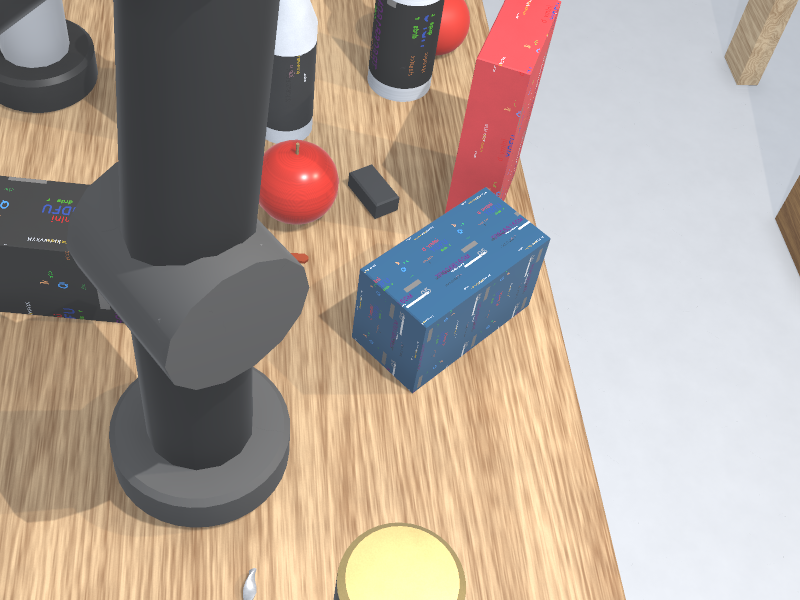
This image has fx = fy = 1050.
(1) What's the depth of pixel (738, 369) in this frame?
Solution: 1956mm
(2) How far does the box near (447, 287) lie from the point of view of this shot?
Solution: 705mm
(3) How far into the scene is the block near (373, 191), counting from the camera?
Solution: 839mm
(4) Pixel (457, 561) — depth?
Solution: 539mm
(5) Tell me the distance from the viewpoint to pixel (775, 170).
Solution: 2312mm
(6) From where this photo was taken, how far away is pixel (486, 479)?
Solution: 708mm
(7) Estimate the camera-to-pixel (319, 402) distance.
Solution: 732mm
